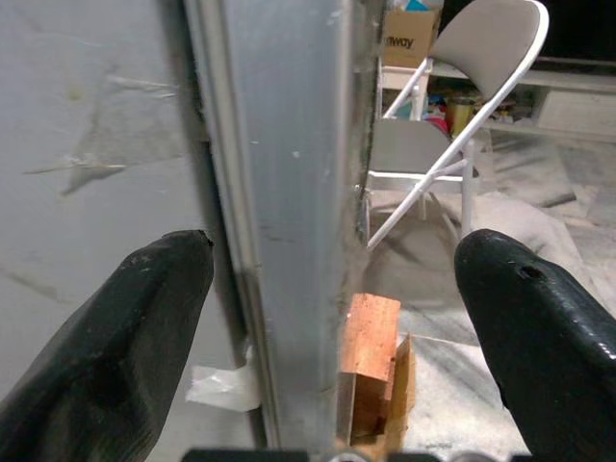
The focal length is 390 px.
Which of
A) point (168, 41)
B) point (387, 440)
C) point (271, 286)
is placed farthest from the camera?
point (387, 440)

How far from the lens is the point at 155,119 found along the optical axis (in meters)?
0.104

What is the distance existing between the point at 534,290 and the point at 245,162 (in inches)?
2.96

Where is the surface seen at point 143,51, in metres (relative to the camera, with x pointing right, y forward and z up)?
(-0.040, 0.093, 0.043)

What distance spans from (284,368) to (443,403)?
0.848 meters

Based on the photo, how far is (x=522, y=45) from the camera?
80.7cm

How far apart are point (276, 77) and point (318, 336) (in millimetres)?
100

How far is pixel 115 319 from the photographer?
62mm

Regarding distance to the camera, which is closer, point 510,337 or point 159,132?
point 510,337

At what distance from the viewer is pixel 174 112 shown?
10.3 centimetres

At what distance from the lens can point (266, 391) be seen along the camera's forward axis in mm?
188

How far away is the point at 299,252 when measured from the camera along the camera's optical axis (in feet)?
0.414

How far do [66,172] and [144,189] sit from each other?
2.3cm

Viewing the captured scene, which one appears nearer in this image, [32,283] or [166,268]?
[166,268]

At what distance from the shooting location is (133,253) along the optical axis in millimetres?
82

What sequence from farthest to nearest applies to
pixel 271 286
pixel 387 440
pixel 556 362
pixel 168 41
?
pixel 387 440, pixel 271 286, pixel 168 41, pixel 556 362

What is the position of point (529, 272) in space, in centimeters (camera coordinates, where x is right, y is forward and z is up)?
(4.2, 7.5, -0.8)

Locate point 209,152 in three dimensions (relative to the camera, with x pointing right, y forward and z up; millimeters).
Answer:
(-29, 112, 22)

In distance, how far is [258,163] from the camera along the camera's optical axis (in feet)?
0.353

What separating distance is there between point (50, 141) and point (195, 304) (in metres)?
0.064

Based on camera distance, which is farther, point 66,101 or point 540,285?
point 66,101

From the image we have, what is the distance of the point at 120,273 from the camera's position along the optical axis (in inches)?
2.89

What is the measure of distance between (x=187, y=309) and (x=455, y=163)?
0.892m
